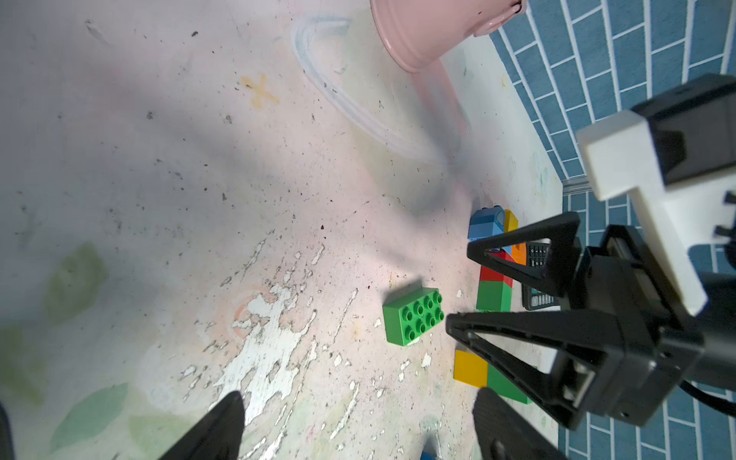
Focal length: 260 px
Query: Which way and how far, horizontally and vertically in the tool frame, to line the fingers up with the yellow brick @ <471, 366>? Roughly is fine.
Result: 0.13 m to the right, 0.16 m down
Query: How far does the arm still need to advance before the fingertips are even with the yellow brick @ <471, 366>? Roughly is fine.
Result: 0.14 m
